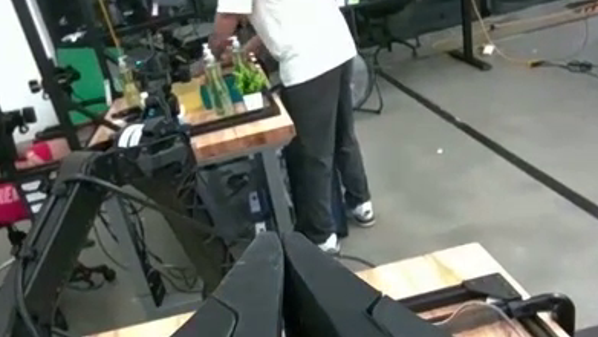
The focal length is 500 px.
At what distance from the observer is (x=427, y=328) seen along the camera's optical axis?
0.223ft

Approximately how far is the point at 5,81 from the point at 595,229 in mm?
3336

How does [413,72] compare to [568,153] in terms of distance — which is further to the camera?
[413,72]

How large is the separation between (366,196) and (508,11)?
11.549ft

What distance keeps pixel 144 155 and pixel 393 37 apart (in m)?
4.91

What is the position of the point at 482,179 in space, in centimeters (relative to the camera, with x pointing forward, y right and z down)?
(276.8, 96.2, 6.1)

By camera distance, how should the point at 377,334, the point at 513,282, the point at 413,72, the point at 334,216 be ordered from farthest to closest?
1. the point at 413,72
2. the point at 334,216
3. the point at 513,282
4. the point at 377,334

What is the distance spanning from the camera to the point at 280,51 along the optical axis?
1.92 m

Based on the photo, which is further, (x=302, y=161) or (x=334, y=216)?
(x=334, y=216)

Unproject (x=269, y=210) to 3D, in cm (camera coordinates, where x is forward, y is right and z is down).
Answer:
(220.7, -13.4, 18.5)

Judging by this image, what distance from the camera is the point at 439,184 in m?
2.81

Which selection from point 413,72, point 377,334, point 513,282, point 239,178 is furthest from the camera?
point 413,72

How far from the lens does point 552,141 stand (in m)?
3.01

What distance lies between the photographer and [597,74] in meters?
3.77

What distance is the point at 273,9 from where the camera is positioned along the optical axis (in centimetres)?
186.7

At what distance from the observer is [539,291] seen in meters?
1.96

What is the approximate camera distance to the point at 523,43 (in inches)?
186.08

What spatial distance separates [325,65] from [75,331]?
5.121 feet

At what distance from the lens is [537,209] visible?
8.034 feet

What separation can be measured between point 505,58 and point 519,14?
35.21 inches

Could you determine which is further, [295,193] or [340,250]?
[340,250]

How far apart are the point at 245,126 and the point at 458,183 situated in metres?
1.51

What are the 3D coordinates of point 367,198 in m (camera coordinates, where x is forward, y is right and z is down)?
(2.518, 0.330, 0.147)
